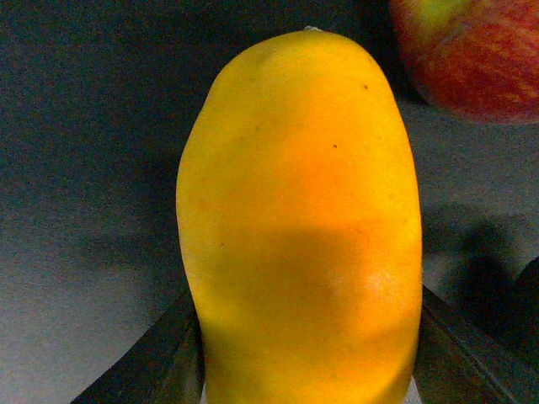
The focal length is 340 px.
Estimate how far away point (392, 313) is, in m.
0.070
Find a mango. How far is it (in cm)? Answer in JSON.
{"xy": [303, 219], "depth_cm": 6.7}
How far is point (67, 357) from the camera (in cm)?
12.9
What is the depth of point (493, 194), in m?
0.144
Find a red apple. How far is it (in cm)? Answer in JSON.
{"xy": [467, 55], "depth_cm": 8.3}
